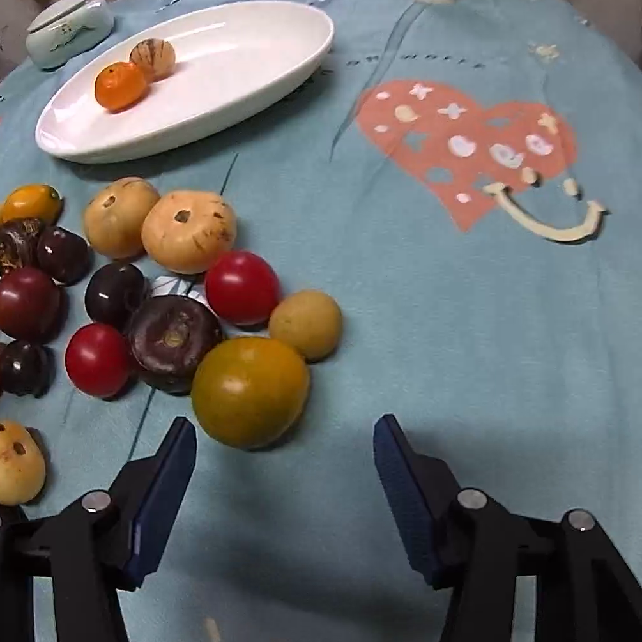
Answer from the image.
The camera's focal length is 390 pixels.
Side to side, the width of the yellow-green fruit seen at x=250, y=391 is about 40mm.
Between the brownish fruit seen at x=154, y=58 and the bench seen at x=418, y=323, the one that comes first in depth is the bench.
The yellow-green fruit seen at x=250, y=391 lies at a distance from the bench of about 79mm.
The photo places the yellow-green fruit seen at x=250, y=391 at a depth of 124mm.
